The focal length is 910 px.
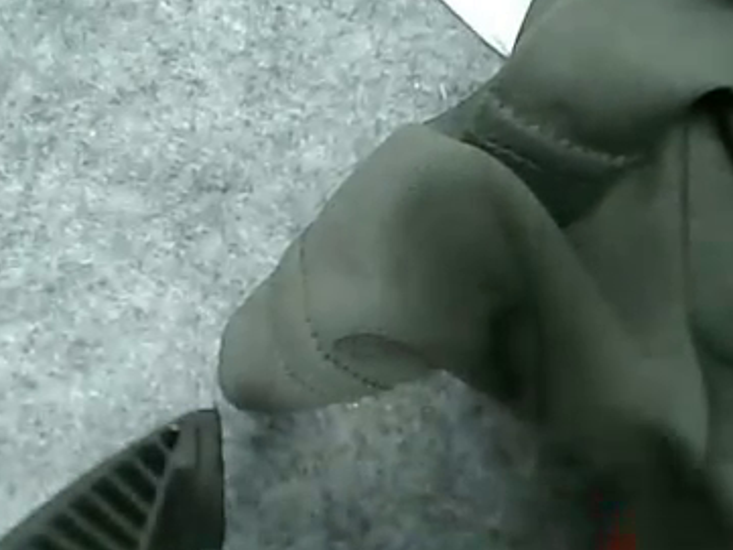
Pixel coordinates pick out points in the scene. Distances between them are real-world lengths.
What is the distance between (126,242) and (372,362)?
51 mm

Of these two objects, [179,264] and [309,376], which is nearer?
[309,376]

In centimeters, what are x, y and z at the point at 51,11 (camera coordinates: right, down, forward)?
(-5.9, -5.0, 16.8)

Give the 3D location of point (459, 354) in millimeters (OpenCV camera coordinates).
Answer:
(14, 12, 145)

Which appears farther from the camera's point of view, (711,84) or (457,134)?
(457,134)

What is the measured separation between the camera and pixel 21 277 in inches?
6.03

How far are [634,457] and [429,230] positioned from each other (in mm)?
45

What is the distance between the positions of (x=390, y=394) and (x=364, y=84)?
6.0cm

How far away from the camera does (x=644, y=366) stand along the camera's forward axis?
14.1 cm

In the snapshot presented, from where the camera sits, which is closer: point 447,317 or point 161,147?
point 447,317

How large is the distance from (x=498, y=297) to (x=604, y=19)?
0.045 m

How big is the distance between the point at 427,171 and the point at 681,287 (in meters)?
0.044

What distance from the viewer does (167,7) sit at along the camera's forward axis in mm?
173

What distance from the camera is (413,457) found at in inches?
6.28

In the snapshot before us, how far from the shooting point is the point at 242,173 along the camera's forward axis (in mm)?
167

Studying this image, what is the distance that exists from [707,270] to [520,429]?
41 millimetres

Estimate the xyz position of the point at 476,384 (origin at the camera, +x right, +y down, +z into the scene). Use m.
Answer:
(0.019, 0.019, 0.162)

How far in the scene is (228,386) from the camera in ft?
0.482

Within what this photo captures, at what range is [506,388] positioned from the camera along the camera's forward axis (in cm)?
16.1

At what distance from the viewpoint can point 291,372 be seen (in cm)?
13.6

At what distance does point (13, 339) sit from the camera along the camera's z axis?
15.0 cm
